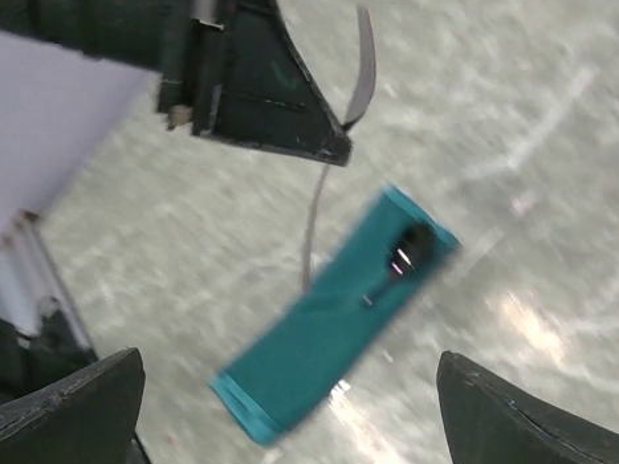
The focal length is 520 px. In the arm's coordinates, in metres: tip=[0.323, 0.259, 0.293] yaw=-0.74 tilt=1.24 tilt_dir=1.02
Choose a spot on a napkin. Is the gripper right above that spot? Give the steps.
Napkin: at (328, 324)
Going straight down, the gripper lands at: (485, 429)
Error right in the picture ≈ -0.117 m
Error up in the picture ≈ 0.091 m
Picture right, in the arm's axes = (cos(yaw), sin(yaw)) = (cos(-0.74), sin(-0.74)) = (0.738, -0.674)
Picture up, in the arm's axes = (-sin(yaw), cos(yaw)) = (0.674, 0.738)
Move = error right * picture right + error up * picture up = -0.117 * (0.738, -0.674) + 0.091 * (0.674, 0.738) = (-0.025, 0.146) m
New position = tip + move = (0.323, 0.259) + (-0.025, 0.146) = (0.298, 0.405) m
Distance to move = sqrt((-0.025)^2 + 0.146^2) = 0.148 m
Lined up (within 0.02 m)? 0.148 >= 0.02, so no
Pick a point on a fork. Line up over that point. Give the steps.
Fork: at (310, 231)
Going straight down, the gripper lands at: (485, 429)
Error right in the picture ≈ -0.144 m
Error up in the picture ≈ 0.192 m
Picture right, in the arm's axes = (cos(yaw), sin(yaw)) = (cos(-0.74), sin(-0.74)) = (0.738, -0.674)
Picture up, in the arm's axes = (-sin(yaw), cos(yaw)) = (0.674, 0.738)
Move = error right * picture right + error up * picture up = -0.144 * (0.738, -0.674) + 0.192 * (0.674, 0.738) = (0.023, 0.239) m
New position = tip + move = (0.323, 0.259) + (0.023, 0.239) = (0.346, 0.498) m
Distance to move = sqrt(0.023^2 + 0.239^2) = 0.240 m
Lined up before moving (within 0.02 m)? 0.240 >= 0.02, so no
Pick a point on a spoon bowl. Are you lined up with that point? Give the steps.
Spoon bowl: at (414, 245)
Going straight down, the gripper lands at: (485, 429)
Error right in the picture ≈ -0.035 m
Error up in the picture ≈ 0.144 m
Picture right, in the arm's axes = (cos(yaw), sin(yaw)) = (cos(-0.74), sin(-0.74)) = (0.738, -0.674)
Picture up, in the arm's axes = (-sin(yaw), cos(yaw)) = (0.674, 0.738)
Move = error right * picture right + error up * picture up = -0.035 * (0.738, -0.674) + 0.144 * (0.674, 0.738) = (0.071, 0.130) m
New position = tip + move = (0.323, 0.259) + (0.071, 0.130) = (0.394, 0.389) m
Distance to move = sqrt(0.071^2 + 0.130^2) = 0.148 m
Lined up (within 0.02 m)? 0.148 >= 0.02, so no
